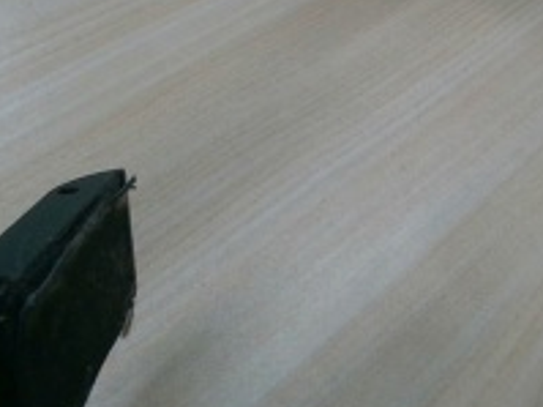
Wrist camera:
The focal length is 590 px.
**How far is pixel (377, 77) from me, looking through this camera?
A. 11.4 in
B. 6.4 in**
B.

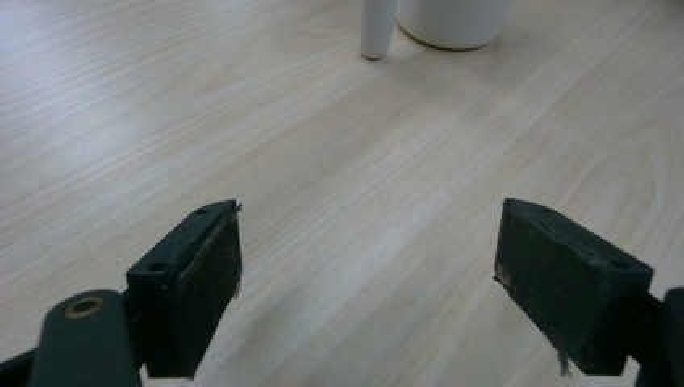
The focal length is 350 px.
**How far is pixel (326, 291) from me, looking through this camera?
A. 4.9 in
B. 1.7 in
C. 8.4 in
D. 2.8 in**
A.

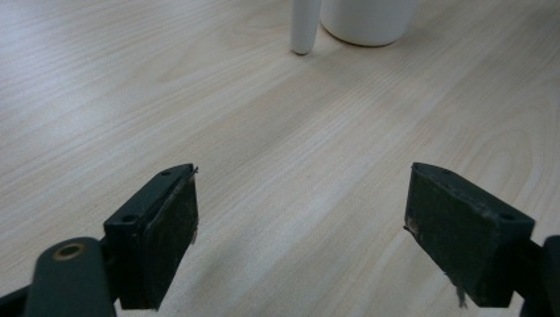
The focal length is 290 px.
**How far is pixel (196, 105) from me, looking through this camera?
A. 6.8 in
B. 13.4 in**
A.

